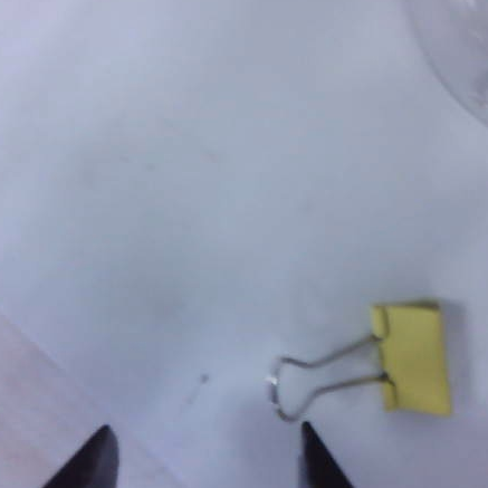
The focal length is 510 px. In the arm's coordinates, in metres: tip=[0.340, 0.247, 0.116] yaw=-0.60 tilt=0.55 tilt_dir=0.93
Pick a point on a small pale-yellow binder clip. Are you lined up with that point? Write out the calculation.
Small pale-yellow binder clip: at (408, 329)
Going straight down, the gripper lands at: (222, 379)
Offset right in the picture ≈ 0.044 m
Offset up in the picture ≈ 0.015 m
Picture right, in the arm's axes = (cos(yaw), sin(yaw)) = (cos(-0.60), sin(-0.60)) = (0.825, -0.565)
Picture up, in the arm's axes = (-sin(yaw), cos(yaw)) = (0.565, 0.825)
Move = offset right × picture right + offset up × picture up = 0.044 × (0.825, -0.565) + 0.015 × (0.565, 0.825) = (0.045, -0.012) m
Target = tip + move = (0.340, 0.247) + (0.045, -0.012) = (0.385, 0.235) m
Length of the move = √(0.045² + (-0.012)²) = 0.047 m
Lined up (within 0.02 m)? 0.047 ≥ 0.02, so no
